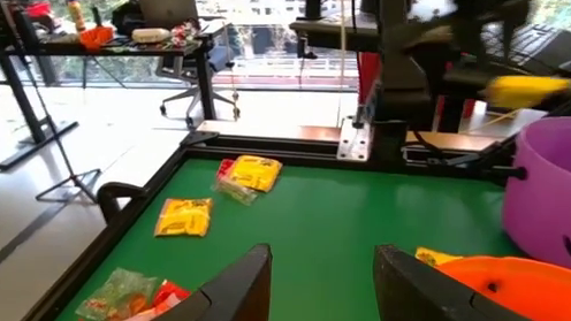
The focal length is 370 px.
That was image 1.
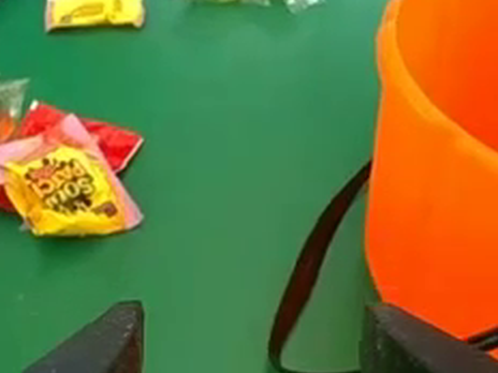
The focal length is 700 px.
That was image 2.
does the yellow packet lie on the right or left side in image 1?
left
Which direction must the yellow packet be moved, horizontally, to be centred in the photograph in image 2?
right
